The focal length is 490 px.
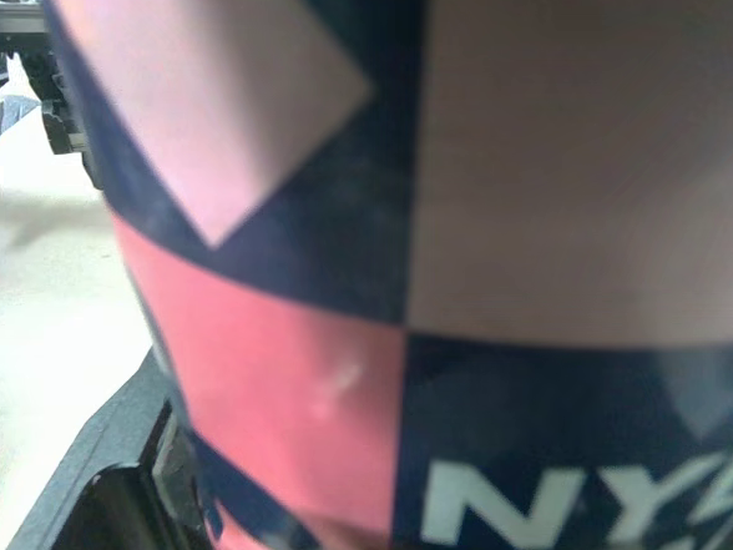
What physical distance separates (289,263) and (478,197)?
18mm

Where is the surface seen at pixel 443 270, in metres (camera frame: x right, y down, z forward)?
(0.007, -0.001, 0.047)

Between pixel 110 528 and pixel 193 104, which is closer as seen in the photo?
pixel 193 104

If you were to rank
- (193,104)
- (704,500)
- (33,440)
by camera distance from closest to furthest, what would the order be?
(193,104) → (704,500) → (33,440)

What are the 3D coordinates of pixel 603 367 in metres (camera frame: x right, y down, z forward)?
(0.025, 0.010, 0.051)

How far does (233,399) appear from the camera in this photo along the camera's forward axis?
6.0cm

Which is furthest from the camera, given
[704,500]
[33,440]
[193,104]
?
[33,440]

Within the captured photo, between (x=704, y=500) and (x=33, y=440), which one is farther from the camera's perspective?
(x=33, y=440)

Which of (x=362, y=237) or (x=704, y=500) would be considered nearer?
(x=362, y=237)

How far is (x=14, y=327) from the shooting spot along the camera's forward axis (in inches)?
6.35

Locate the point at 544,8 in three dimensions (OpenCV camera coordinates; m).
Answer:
(0.014, -0.021, 0.038)

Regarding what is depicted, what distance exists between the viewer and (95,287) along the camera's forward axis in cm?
18.0

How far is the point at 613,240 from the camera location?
4.5 centimetres

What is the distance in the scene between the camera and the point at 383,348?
0.170 ft

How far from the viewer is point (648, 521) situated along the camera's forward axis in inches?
2.44

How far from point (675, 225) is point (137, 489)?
0.224 feet

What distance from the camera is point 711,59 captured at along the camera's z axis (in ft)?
0.12

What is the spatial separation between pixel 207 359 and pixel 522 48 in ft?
0.14

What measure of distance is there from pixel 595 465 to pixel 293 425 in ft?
0.12

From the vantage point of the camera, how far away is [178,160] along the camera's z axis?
3.9cm

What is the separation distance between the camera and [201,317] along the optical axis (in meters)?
0.05

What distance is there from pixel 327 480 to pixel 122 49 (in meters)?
0.05
